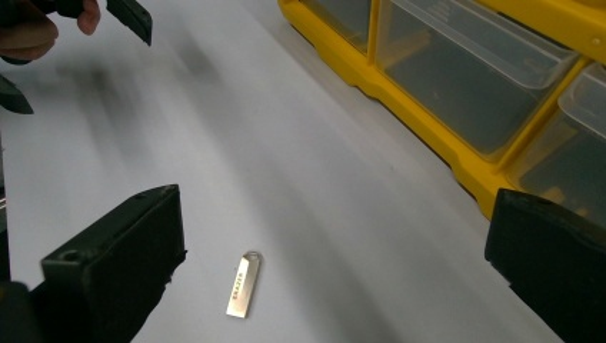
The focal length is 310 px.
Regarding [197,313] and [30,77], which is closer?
[197,313]

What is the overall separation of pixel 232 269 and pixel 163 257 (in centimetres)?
12.9

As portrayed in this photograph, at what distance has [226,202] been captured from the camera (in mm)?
223

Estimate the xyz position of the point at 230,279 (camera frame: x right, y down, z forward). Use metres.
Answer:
(-0.045, 0.067, 0.193)

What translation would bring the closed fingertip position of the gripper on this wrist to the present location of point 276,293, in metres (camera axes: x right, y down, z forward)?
(-0.024, 0.067, 0.073)

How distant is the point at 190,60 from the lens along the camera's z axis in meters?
0.32

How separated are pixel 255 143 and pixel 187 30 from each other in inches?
7.43

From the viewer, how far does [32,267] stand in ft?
0.69

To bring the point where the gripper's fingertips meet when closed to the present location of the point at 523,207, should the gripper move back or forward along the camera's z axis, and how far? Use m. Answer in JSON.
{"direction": "back", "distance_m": 0.037}

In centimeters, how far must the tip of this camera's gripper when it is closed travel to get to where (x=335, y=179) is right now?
11.3

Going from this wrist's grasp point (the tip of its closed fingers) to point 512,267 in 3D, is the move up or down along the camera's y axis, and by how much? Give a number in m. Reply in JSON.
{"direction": "down", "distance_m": 0.019}

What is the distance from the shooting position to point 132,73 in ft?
1.03

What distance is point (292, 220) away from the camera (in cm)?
21.0

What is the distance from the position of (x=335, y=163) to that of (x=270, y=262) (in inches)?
3.33

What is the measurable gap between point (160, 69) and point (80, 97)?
0.08m

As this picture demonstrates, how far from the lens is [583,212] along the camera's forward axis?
0.503 ft

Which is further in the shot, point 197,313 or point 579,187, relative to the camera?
point 197,313

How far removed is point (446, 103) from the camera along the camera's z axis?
0.20 meters

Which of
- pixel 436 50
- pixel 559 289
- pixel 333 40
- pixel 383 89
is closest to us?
pixel 559 289

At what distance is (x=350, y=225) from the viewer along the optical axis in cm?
20.4

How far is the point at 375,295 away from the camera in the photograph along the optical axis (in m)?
0.18

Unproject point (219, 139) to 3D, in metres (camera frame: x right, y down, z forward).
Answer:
(-0.068, -0.026, 0.256)

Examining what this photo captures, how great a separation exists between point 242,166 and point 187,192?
0.145ft

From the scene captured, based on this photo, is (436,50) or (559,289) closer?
(559,289)

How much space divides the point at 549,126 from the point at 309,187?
0.14m

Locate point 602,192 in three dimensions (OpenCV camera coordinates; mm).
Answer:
(137, 10, 141)

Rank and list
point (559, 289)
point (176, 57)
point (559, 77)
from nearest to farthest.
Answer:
point (559, 289) < point (559, 77) < point (176, 57)
